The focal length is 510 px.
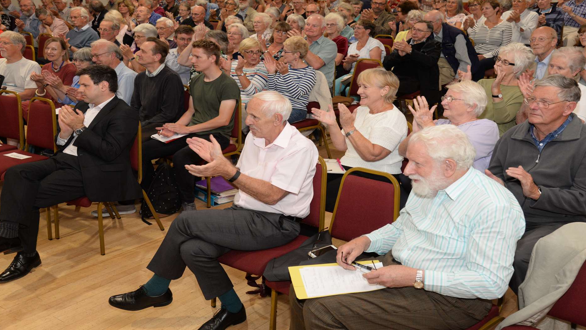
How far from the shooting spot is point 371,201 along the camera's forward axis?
2.26m

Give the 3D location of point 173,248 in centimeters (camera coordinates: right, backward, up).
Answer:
(-55, -233, -38)

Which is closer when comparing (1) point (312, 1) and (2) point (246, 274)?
(2) point (246, 274)

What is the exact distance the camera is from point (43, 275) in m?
2.96

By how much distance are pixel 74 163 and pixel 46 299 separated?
854 mm

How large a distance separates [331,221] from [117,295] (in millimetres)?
1127

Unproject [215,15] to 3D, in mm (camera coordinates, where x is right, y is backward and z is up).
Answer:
(-1452, -9442, 2799)

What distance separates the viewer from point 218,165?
2.19 m

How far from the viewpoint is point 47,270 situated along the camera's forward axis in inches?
118

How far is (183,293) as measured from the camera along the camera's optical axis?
2.78 metres

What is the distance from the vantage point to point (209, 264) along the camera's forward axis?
2.27 metres

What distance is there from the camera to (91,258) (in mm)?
3155

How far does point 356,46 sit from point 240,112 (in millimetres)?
2585

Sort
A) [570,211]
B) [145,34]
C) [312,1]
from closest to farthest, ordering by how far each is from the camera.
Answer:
[570,211] → [145,34] → [312,1]

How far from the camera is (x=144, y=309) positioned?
2.63 metres

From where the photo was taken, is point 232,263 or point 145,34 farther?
point 145,34

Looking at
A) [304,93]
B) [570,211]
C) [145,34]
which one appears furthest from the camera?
[145,34]

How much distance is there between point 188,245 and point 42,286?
3.74ft

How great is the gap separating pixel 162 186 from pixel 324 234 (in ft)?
6.00

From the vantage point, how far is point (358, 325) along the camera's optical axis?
1781mm

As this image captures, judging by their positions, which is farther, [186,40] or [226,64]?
[186,40]

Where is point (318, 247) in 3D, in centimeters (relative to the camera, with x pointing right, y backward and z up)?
(11, -221, -36)

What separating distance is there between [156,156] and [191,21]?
4.70m
